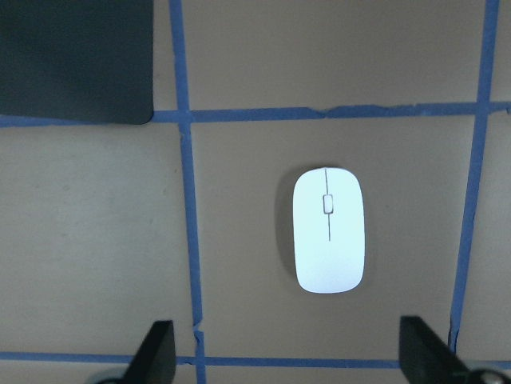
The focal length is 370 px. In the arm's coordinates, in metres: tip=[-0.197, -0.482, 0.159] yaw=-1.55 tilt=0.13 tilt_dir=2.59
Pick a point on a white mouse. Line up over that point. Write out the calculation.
White mouse: at (327, 230)
Where the gripper would land: (285, 219)
Gap right in the image ≈ 0.036 m
Gap up in the image ≈ -0.006 m
Image right, in the arm's axes = (cos(yaw), sin(yaw)) = (cos(-1.55), sin(-1.55)) = (0.021, -1.000)
Image up, in the arm's axes = (-sin(yaw), cos(yaw)) = (1.000, 0.021)
Move = gap right · image right + gap up · image up = 0.036 · (0.021, -1.000) + (-0.006) · (1.000, 0.021) = (-0.005, -0.036) m
Goal = tip + move = (-0.197, -0.482) + (-0.005, -0.036) = (-0.202, -0.518) m
Distance to move = √((-0.005)² + (-0.036)²) = 0.036 m
Lined up before the move (within 0.02 m)? 0.036 ≥ 0.02, so no
